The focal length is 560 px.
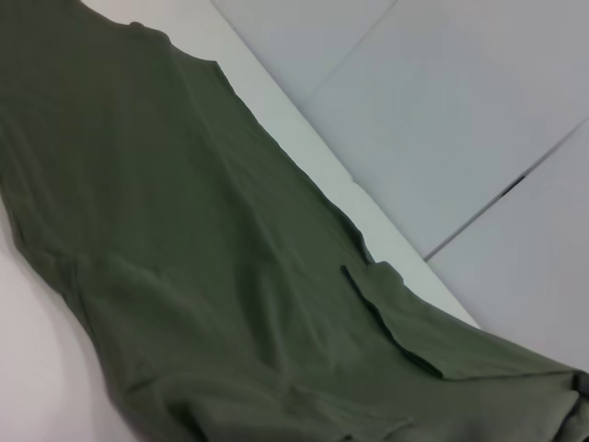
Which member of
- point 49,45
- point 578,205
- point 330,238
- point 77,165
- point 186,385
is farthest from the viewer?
point 578,205

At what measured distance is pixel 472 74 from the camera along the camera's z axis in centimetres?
94.0

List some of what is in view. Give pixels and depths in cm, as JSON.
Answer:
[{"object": "pale tiled floor", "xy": [442, 110], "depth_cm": 96.2}, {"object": "shirt", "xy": [185, 277], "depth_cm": 38.8}]

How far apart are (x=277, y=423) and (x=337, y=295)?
0.729 feet

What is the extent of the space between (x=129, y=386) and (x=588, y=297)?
0.756m

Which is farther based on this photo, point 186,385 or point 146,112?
point 146,112

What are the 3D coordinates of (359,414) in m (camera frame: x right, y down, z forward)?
(0.053, 0.141, 0.418)

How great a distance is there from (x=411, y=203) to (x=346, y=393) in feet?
1.960

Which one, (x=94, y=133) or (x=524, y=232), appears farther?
(x=524, y=232)

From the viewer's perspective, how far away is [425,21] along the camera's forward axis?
988 millimetres

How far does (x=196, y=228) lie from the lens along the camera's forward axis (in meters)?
0.451

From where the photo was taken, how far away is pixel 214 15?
1.162 meters

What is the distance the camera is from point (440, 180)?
37.64 inches

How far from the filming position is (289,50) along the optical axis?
1127 mm

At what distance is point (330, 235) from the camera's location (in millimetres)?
669

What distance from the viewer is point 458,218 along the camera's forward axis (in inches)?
36.82

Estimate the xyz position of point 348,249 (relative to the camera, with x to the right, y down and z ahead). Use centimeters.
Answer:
(7.3, 2.9, 67.8)

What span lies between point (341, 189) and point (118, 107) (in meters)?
0.460
